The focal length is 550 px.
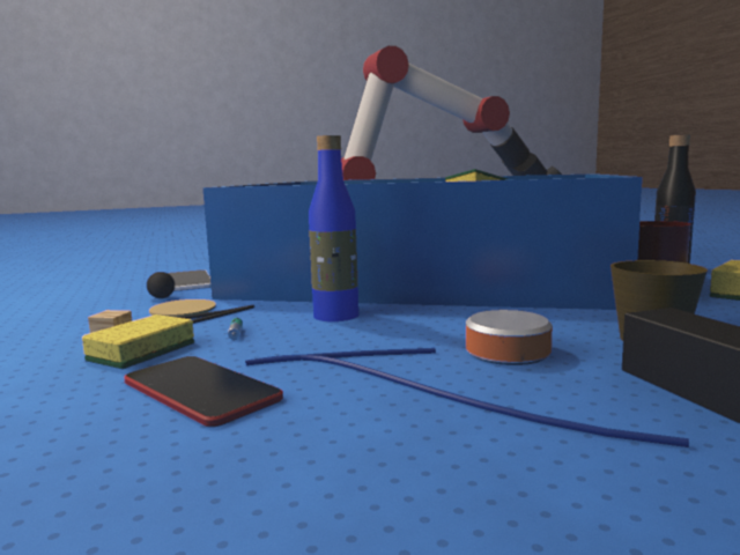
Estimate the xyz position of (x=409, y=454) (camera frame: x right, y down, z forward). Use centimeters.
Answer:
(2.7, 11.8, 36.9)

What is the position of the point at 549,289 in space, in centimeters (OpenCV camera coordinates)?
(23.9, 1.6, 73.6)

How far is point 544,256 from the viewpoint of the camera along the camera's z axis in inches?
28.73

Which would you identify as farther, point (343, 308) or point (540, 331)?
point (343, 308)

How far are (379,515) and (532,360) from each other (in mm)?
272

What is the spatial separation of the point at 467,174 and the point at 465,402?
2.004 ft

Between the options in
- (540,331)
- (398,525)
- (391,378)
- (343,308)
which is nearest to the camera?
(398,525)

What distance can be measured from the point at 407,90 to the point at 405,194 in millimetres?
563

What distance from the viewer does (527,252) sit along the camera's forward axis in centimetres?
73.4

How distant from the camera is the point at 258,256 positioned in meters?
0.82

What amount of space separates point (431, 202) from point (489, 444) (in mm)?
428

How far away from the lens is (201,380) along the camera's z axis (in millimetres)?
491

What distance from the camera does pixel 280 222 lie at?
0.80 meters

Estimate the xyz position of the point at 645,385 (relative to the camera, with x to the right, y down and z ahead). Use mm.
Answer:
(235, 92, 473)

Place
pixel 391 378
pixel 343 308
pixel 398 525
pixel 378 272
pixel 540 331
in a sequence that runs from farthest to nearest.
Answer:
1. pixel 378 272
2. pixel 343 308
3. pixel 540 331
4. pixel 391 378
5. pixel 398 525

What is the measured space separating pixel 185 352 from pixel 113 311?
0.400ft

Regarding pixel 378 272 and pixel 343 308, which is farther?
pixel 378 272

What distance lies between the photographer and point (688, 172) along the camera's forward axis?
3.058ft

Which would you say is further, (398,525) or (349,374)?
(349,374)

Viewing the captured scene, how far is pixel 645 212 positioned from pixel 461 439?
2.08 metres

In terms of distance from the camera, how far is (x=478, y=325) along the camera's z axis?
54.4cm

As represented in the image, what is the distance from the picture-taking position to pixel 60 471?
362mm

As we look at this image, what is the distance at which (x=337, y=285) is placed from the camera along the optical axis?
695 millimetres
